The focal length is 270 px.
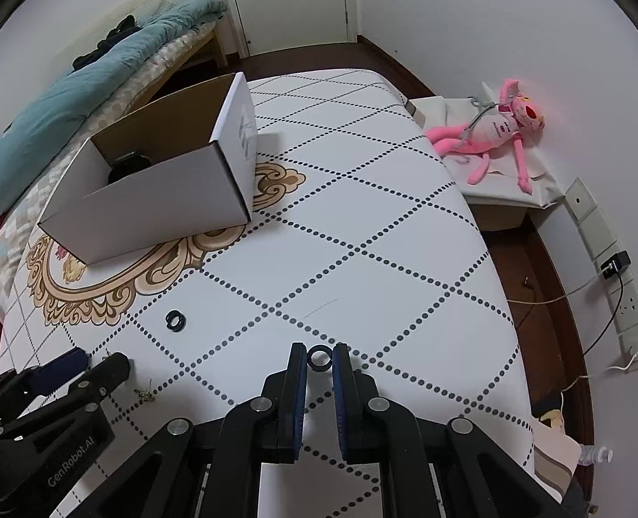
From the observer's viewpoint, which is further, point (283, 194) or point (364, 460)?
point (283, 194)

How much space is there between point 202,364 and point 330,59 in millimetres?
1899

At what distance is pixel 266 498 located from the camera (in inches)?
3.77

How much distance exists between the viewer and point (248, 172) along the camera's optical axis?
0.185 meters

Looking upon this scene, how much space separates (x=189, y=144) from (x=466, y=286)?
0.267m

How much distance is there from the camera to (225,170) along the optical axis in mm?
141

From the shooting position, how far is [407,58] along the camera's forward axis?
1071 mm

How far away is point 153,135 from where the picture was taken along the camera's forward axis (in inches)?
8.25

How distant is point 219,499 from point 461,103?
3.030 ft

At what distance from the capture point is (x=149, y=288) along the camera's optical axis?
6.50 inches

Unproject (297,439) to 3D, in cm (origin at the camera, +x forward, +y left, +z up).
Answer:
(6.3, 0.6, -5.0)

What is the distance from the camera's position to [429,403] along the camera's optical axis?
0.115 meters

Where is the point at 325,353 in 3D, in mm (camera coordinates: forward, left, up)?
(133, -3, -48)

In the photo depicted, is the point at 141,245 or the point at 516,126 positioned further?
the point at 516,126

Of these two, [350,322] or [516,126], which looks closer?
[350,322]

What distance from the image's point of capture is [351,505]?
0.092 m

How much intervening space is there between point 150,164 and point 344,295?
0.223m

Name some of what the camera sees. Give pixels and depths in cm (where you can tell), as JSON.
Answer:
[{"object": "desk", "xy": [409, 256], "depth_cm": 15.9}, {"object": "small black ring", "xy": [320, 358]}]
